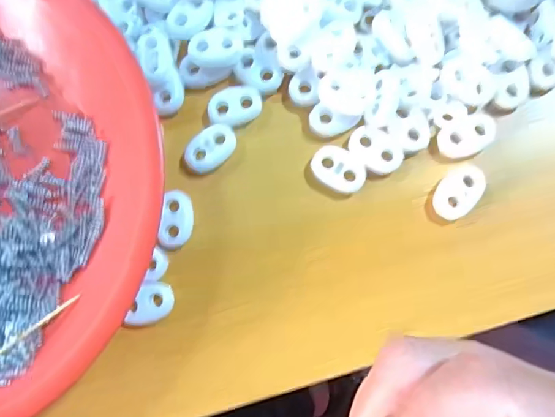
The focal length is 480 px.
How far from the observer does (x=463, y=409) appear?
0.314ft

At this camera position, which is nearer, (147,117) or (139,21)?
(147,117)

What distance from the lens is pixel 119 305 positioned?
6.64 inches

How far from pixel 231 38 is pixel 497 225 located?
129 mm

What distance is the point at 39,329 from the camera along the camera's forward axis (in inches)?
7.07

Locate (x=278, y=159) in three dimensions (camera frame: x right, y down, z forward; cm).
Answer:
(0.0, -2.0, 19.6)

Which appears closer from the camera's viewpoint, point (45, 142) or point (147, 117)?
point (147, 117)

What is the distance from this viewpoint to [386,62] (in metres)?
0.19

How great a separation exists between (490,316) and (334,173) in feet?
0.27

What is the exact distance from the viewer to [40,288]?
0.19 metres

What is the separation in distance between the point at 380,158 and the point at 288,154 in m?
0.04

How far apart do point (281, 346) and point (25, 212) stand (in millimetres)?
116

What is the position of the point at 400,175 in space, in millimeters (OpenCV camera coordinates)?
(50, -13, 194)

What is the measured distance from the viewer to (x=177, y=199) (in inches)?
7.54

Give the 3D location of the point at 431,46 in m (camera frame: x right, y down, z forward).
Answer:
(0.061, -0.064, 0.189)

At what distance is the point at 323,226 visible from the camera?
0.19 m

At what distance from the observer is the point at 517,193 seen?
189 mm

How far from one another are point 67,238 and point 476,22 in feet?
0.60

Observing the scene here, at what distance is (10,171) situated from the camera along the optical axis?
19.7 cm

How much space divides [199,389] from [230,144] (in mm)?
97
